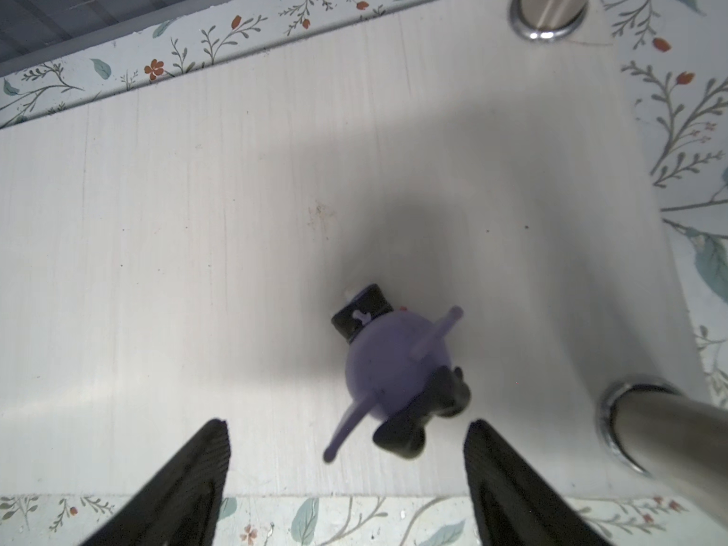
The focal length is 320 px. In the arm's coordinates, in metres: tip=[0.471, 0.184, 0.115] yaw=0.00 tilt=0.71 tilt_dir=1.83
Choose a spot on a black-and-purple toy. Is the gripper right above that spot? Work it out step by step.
Black-and-purple toy: at (393, 367)
Spot straight below the gripper: (363, 408)
Offset right in the image ≈ 0.015 m
Offset up in the image ≈ 0.019 m
Image right, in the arm's axes = (cos(yaw), sin(yaw)) = (cos(0.00), sin(0.00)) = (1.000, 0.000)
Image up, in the arm's axes = (-sin(yaw), cos(yaw)) = (0.000, 1.000)
Move = offset right × image right + offset up × image up = 0.015 × (1.000, 0.000) + 0.019 × (0.000, 1.000) = (0.015, 0.019) m
Target = tip + move = (0.471, 0.184) + (0.015, 0.019) = (0.486, 0.203) m
Distance to move = √(0.015² + 0.019²) = 0.024 m
Lined up (within 0.02 m)? 0.024 ≥ 0.02, so no
